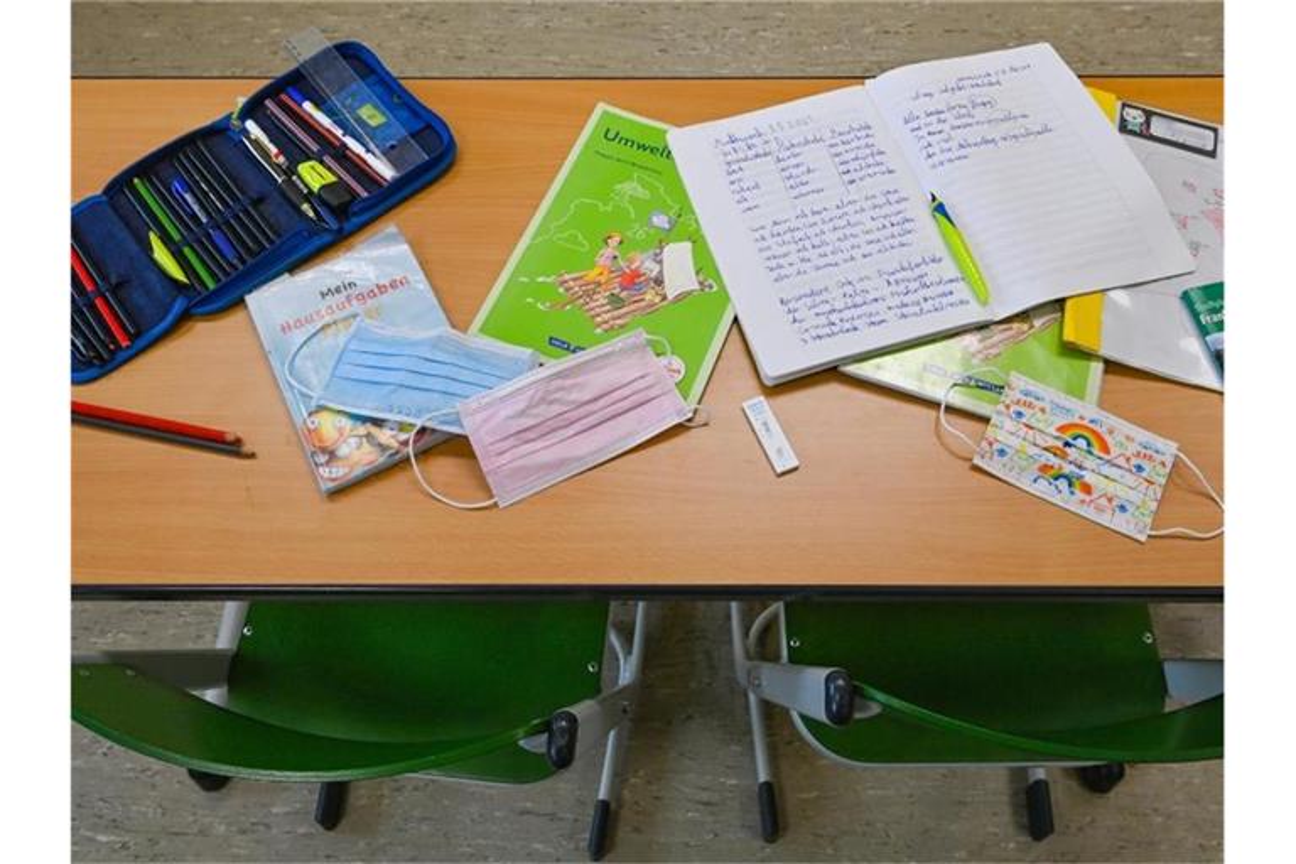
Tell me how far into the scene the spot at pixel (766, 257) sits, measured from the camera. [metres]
0.955 m
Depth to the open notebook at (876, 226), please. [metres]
0.965 m
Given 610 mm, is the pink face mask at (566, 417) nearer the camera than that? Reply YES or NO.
NO
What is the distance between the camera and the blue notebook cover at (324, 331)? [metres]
0.927 m
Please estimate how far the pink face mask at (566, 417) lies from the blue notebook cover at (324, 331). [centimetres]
23.1 cm
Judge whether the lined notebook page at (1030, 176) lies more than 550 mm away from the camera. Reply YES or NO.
YES
